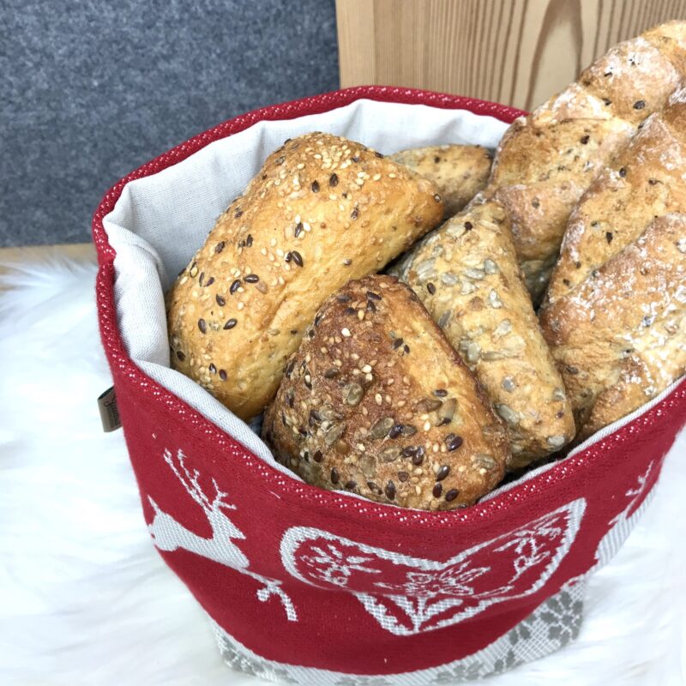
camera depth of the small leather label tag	61cm.
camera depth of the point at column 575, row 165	60cm.
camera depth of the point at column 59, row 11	80cm.
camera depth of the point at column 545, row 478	51cm.
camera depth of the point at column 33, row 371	76cm.
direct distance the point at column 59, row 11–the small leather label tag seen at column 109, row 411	32cm.
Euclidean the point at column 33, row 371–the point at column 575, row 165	36cm.
